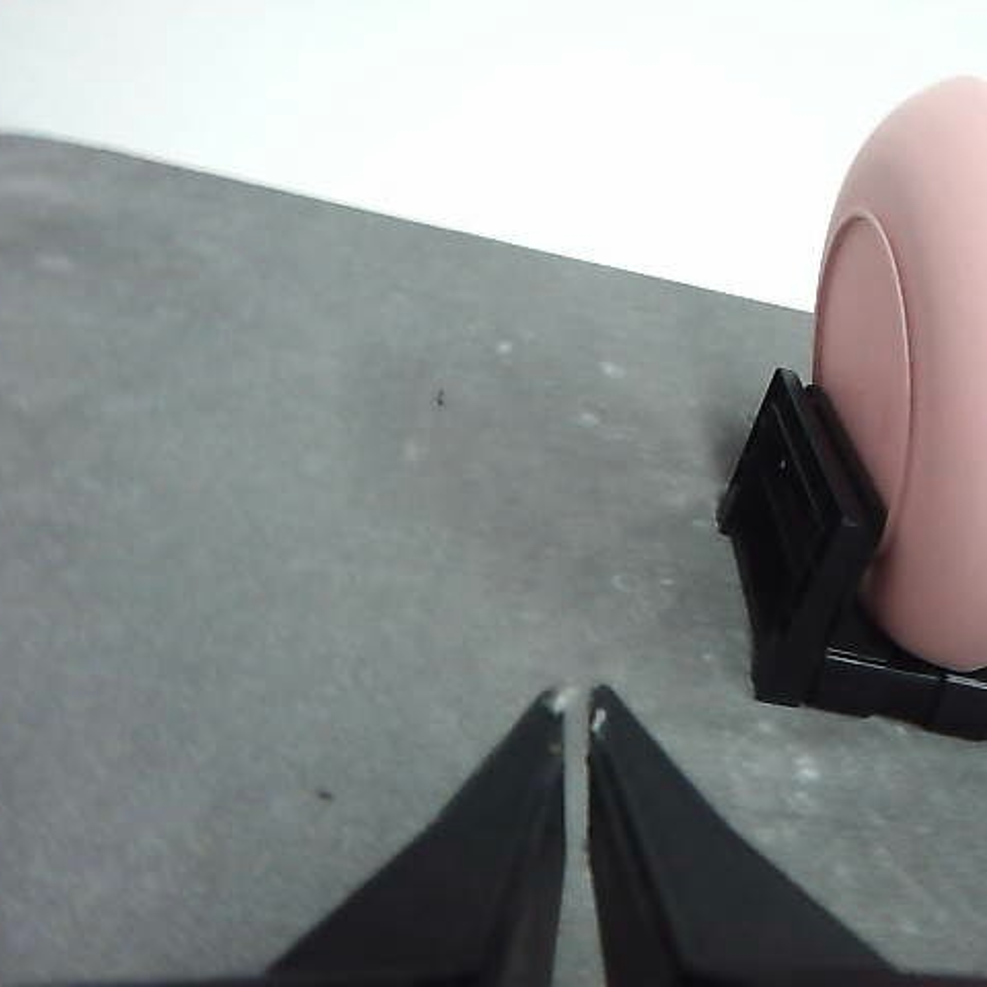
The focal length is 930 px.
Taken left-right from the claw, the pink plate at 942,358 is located 10.0 cm right.
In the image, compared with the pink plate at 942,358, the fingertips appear lower.
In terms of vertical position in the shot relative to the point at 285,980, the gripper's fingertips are further up.
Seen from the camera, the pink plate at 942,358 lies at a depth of 25.8 cm.
